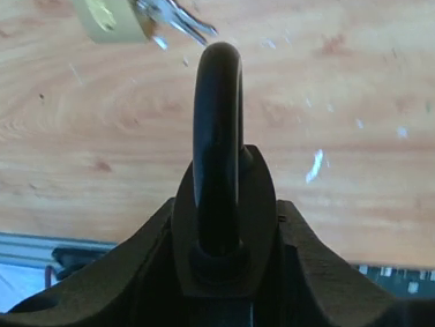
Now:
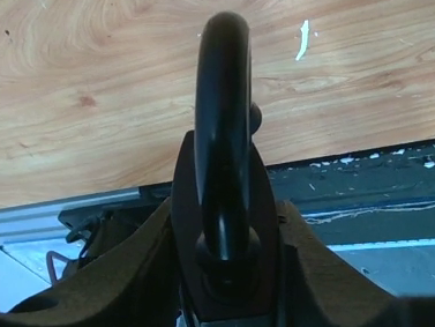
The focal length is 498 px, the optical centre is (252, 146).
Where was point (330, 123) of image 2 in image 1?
[327, 234]
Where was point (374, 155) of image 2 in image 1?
[363, 268]
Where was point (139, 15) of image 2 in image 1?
[168, 112]
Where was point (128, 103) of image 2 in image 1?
[142, 176]
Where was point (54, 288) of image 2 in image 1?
on the gripper
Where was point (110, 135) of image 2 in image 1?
[118, 198]
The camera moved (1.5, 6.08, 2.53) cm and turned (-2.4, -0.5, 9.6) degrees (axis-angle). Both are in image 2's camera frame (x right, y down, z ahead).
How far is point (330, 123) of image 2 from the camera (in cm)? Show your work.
Same point in image 1: (327, 234)
Lens distortion: small
Corrected for the turn = (327, 234) rotated by (2.4, 0.5, -9.6) degrees = (343, 199)
Parallax in y = 199 - 123 = 76 px
Pixels from centre = 199 - 146 = 53 px
Depth = (focal length × move down - pixels from centre × move ahead) / parallax = (498 × 6.08 - 53 × 2.53) / 76 = (3027.84 - 134.09) / 76 = 2893.75 / 76 = 38.1 cm
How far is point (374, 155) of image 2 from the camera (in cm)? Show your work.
Same point in image 1: (363, 268)
Lens distortion: small
Corrected for the turn = (363, 268) rotated by (2.4, 0.5, -9.6) degrees = (384, 226)
Parallax in y = 226 - 155 = 71 px
Pixels from centre = 226 - 146 = 80 px
Depth = (focal length × move down - pixels from centre × move ahead) / parallax = (498 × 6.08 - 80 × 2.53) / 71 = (3027.84 - 202.4) / 71 = 2825.44 / 71 = 39.8 cm
